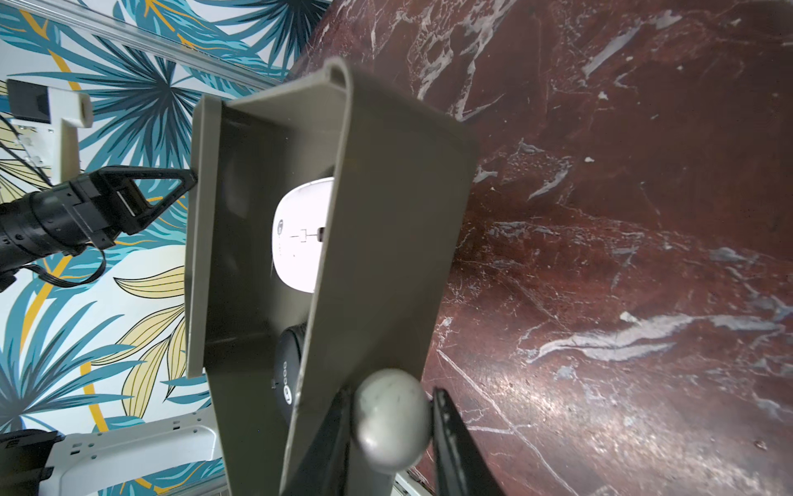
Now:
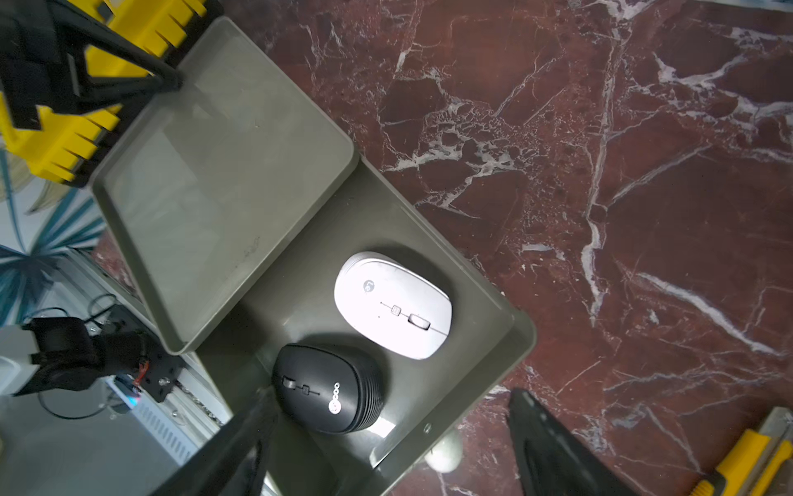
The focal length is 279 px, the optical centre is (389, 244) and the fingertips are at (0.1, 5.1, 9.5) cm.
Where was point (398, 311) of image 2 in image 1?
[305, 234]
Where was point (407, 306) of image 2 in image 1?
[311, 222]
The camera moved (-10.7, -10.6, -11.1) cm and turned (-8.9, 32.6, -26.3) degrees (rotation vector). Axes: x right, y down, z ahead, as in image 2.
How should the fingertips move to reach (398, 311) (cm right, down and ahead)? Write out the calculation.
Same point in image 1: (305, 234)
Lens distortion: small
Without the rotation = (305, 234) rotated by (8.9, -32.6, 26.3) degrees = (100, 72)
Parallax in x = 100 − 398 = -298 px
Pixels from centre = 100 − 389 = -289 px
Depth = (focal length × move right − pixels from centre × move ahead) / parallax = (279 × (-10.7) − (-289) × (-11.1)) / (-298) = (-2985.3 − 3207.9) / (-298) = -6193.2 / (-298) = 20.8 cm
Right of the camera ≈ 0.7 cm
Down from the camera ≈ 4.7 cm
From the fingertips = (right, down, depth) − fingertips = (0.7, 4.7, 20.8) − (0.1, 5.1, 9.5) = (0.6, -0.4, 11.3) cm
If I closed now, would that point be between the fingertips? no
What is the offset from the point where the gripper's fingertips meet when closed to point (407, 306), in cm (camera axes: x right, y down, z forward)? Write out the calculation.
Same point in image 1: (311, 222)
Lens distortion: small
Without the rotation = (311, 222) rotated by (8.9, -32.6, 26.3) degrees = (119, 63)
Parallax in x = 119 − 407 = -288 px
Pixels from centre = 119 − 389 = -270 px
Depth = (focal length × move right − pixels from centre × move ahead) / parallax = (279 × (-10.7) − (-270) × (-11.1)) / (-288) = (-2985.3 − 2997) / (-288) = -5982.3 / (-288) = 20.8 cm
Right of the camera ≈ 1.3 cm
Down from the camera ≈ 4.3 cm
From the fingertips = (right, down, depth) − fingertips = (1.3, 4.3, 20.8) − (0.1, 5.1, 9.5) = (1.2, -0.8, 11.3) cm
If I closed now, would that point be between the fingertips? no
